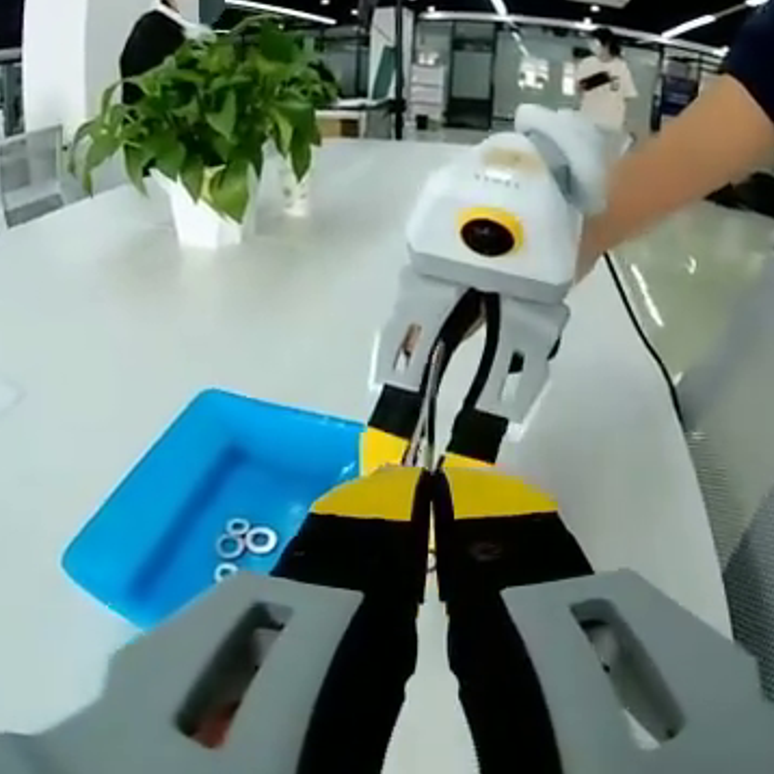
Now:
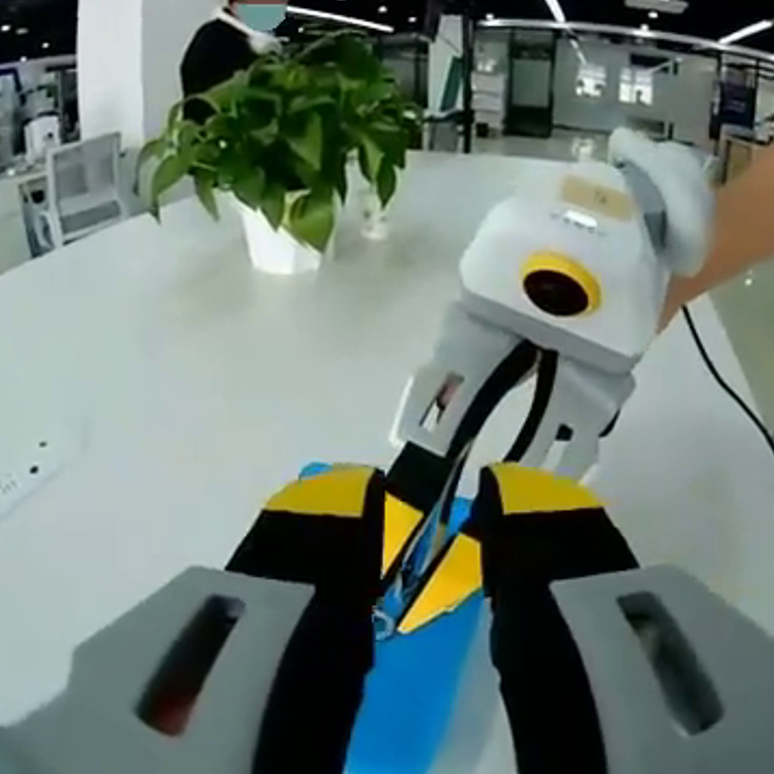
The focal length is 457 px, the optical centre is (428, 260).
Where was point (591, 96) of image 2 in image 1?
[533, 88]
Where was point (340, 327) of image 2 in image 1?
[254, 290]
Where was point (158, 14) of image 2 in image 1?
[102, 6]
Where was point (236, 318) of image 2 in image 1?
[161, 286]
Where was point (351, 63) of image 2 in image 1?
[270, 46]
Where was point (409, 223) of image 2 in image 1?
[329, 200]
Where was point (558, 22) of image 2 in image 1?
[500, 15]
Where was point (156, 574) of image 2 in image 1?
[75, 501]
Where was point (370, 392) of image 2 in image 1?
[275, 343]
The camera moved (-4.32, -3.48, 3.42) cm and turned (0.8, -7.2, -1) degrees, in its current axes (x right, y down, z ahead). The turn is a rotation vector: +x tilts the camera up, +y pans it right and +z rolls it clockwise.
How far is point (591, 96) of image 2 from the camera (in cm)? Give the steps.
Match in image 1: (533, 88)
Lens distortion: too large to triangulate
Depth by eye ≈ 520.8 cm
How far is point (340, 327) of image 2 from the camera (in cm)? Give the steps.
Match in image 1: (254, 290)
Lens distortion: too large to triangulate
Depth by eye ≈ 50.6 cm
